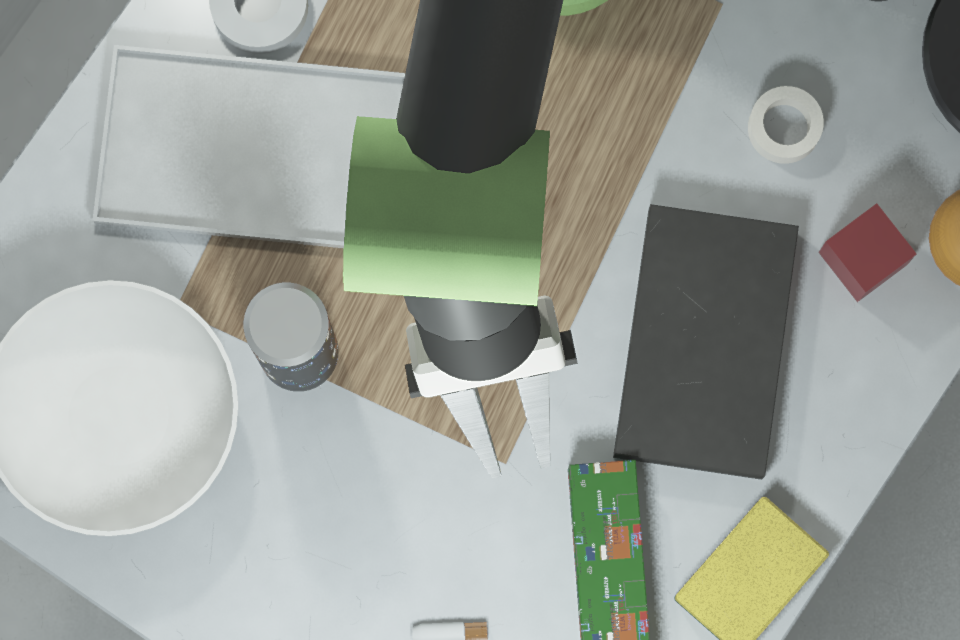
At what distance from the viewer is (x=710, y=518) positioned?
6.242 ft

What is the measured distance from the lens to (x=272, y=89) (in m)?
1.942

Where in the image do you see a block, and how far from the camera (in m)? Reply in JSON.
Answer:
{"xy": [867, 252], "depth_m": 1.886}

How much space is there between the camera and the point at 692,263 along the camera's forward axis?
1903mm

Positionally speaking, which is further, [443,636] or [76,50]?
[76,50]

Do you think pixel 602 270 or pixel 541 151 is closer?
pixel 541 151

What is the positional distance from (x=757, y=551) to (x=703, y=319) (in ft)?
0.514

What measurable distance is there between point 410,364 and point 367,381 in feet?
1.339

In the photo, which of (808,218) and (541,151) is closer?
(541,151)

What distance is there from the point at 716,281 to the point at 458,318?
0.528m

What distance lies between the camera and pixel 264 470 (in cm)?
190.8

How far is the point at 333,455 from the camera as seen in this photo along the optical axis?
190.9 cm

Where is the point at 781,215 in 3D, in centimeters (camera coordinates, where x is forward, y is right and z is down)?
(193.3, 20.3, -7.0)

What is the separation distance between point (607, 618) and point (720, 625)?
75 millimetres

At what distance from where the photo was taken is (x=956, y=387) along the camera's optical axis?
2.569m

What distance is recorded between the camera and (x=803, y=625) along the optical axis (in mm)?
2537

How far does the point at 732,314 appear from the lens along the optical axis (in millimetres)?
1898

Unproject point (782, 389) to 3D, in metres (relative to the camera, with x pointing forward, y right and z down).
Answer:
(1.915, 0.202, 0.046)

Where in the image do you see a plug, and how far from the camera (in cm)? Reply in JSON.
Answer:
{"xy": [450, 631], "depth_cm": 187.9}
